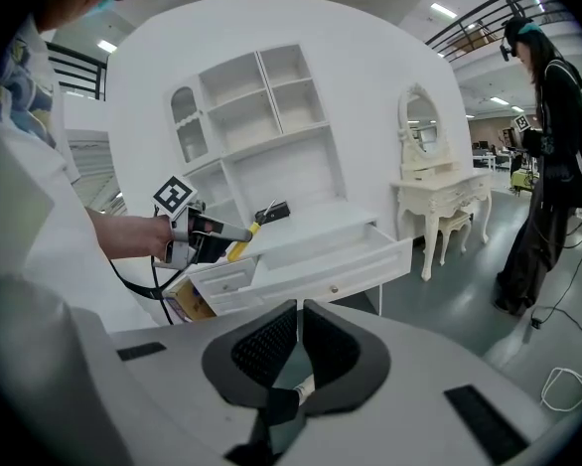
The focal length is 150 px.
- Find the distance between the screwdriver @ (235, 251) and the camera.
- 11.2in.
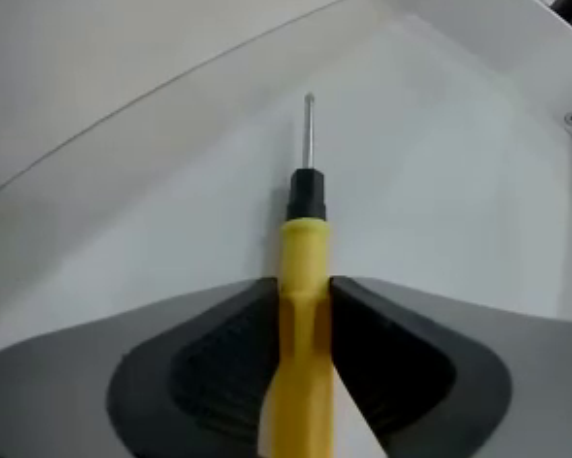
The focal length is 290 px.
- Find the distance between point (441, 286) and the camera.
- 5.2in.
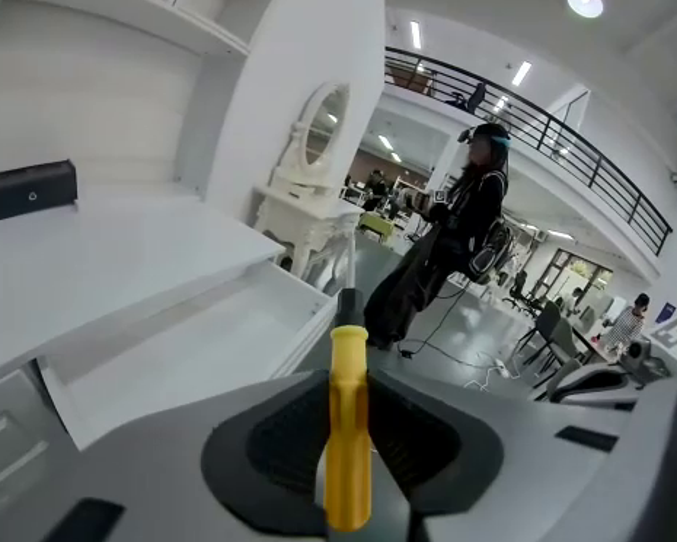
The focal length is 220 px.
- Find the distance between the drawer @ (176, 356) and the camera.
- 13.7in.
